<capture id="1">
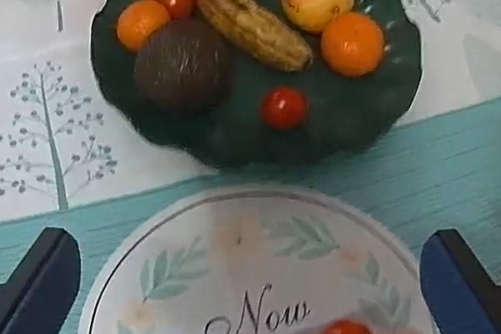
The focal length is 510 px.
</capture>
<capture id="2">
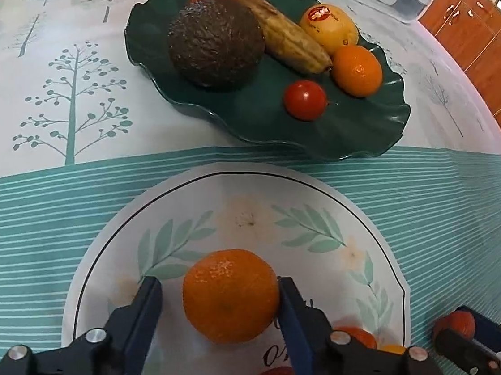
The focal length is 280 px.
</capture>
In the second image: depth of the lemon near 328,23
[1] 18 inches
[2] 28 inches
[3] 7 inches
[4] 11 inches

[3] 7 inches

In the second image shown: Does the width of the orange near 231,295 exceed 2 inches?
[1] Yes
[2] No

[2] No

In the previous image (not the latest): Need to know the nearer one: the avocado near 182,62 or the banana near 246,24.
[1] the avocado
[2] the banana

[1] the avocado

